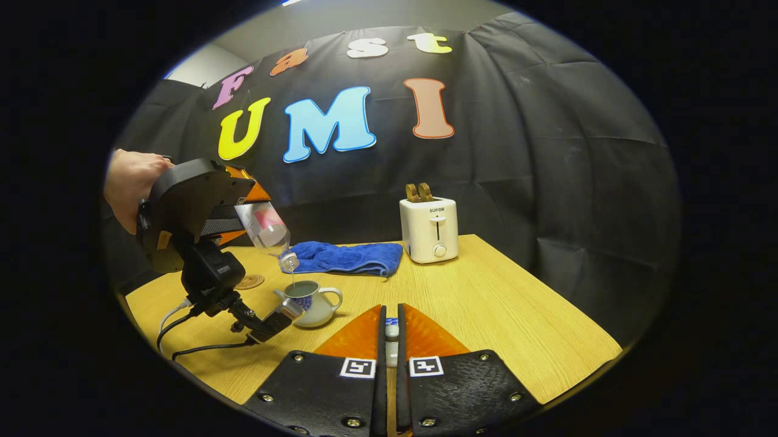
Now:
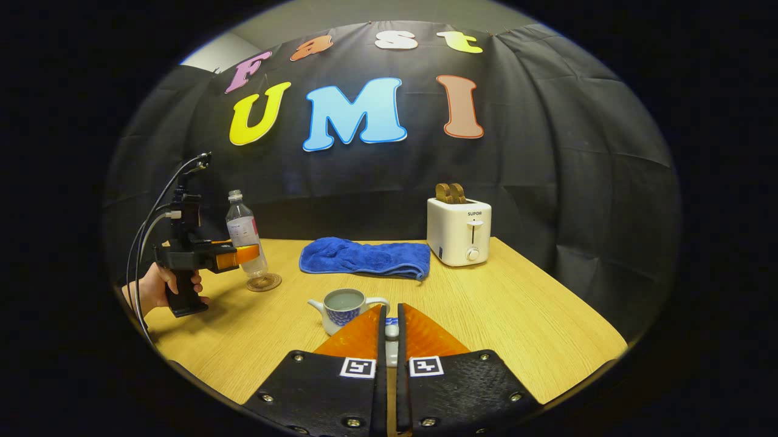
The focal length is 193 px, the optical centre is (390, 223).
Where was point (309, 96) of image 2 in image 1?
[287, 110]
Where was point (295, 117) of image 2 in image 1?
[275, 131]
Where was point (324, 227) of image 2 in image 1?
[309, 234]
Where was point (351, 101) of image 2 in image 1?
[324, 112]
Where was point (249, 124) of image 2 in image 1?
[235, 139]
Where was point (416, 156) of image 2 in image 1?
[388, 160]
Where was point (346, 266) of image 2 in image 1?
[321, 266]
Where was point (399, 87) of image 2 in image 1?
[368, 95]
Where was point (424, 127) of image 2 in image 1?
[394, 131]
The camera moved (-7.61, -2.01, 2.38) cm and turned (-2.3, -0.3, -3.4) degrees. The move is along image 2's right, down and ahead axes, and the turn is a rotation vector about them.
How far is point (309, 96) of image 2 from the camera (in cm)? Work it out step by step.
In image 1: (287, 110)
Lens distortion: too large to triangulate
Estimated depth ≈ 53.2 cm
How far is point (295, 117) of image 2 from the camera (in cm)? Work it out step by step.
In image 1: (275, 131)
Lens distortion: too large to triangulate
Estimated depth ≈ 55.4 cm
